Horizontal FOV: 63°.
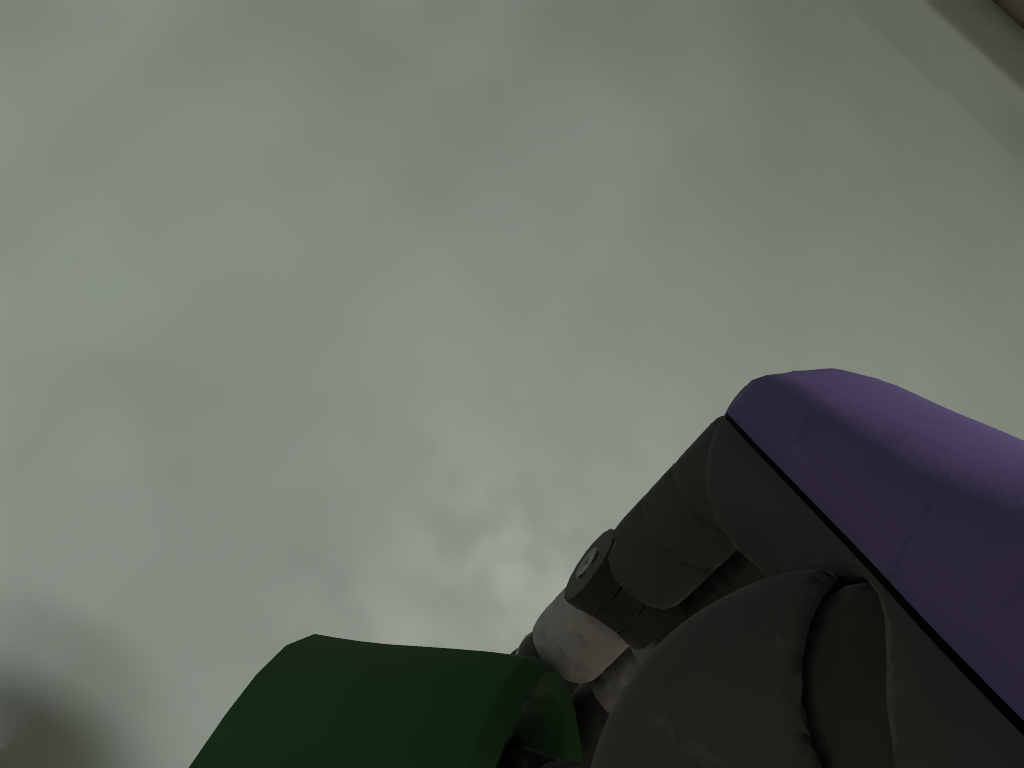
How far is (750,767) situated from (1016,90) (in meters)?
0.816

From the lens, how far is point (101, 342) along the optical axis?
35.5 cm

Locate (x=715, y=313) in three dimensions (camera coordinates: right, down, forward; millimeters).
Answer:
(121, -42, 498)

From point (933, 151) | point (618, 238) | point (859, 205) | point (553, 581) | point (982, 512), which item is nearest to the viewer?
point (982, 512)

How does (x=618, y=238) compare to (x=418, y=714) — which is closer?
(x=418, y=714)

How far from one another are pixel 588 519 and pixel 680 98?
11.61 inches

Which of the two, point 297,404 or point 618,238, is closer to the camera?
point 297,404

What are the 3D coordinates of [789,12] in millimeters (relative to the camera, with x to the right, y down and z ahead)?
(208, -278, 627)

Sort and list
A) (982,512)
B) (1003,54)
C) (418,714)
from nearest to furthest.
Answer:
(982,512) < (418,714) < (1003,54)

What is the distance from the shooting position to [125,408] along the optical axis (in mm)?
350

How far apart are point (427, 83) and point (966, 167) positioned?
1.447 feet

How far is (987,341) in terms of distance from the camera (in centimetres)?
59.1

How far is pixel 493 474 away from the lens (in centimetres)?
40.6

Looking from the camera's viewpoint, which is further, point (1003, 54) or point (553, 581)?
point (1003, 54)

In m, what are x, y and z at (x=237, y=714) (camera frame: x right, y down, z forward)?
(-0.052, 0.062, 0.157)

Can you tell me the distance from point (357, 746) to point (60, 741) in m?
0.226

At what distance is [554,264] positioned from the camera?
0.463 metres

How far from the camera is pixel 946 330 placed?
0.577 meters

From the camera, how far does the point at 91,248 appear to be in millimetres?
366

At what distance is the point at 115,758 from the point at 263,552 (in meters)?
0.090

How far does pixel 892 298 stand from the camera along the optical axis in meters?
0.566

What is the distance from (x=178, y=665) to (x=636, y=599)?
9.73 inches

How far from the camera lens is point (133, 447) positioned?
1.136 ft
